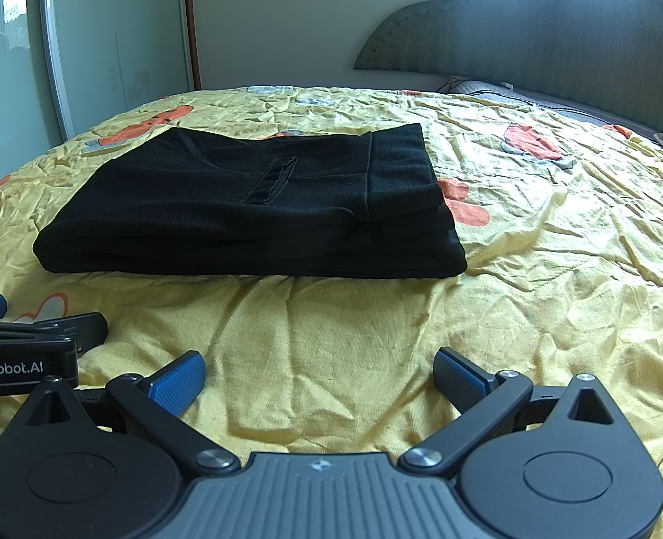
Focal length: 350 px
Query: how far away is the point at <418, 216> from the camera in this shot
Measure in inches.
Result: It's roughly 7 in from the lens.
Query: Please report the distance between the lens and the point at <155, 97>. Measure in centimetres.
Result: Looks like 119 cm.
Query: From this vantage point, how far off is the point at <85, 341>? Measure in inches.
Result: 6 in, roughly.
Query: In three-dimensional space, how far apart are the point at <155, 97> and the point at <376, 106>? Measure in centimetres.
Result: It's about 111 cm.
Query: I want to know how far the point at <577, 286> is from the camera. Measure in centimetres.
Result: The point at <577, 286> sits about 19 cm away.
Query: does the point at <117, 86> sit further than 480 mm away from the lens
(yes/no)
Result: Yes.
